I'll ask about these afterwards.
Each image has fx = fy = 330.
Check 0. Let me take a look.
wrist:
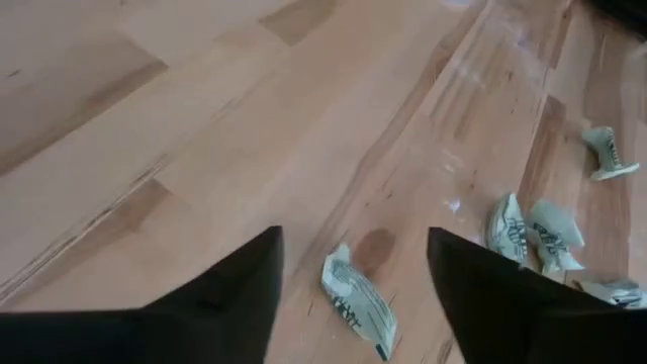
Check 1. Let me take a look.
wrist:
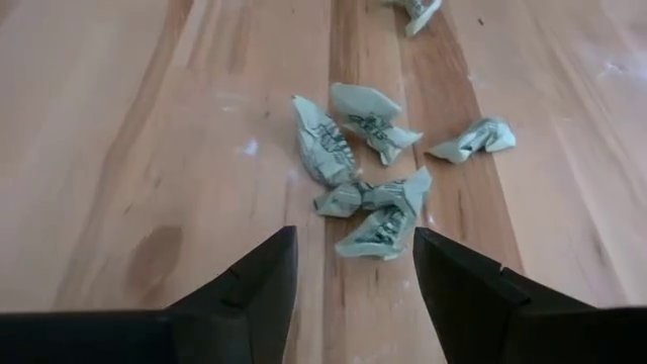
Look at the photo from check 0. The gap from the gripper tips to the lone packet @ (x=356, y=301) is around 5cm.
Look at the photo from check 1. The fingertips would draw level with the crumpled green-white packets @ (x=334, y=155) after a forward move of 5cm.
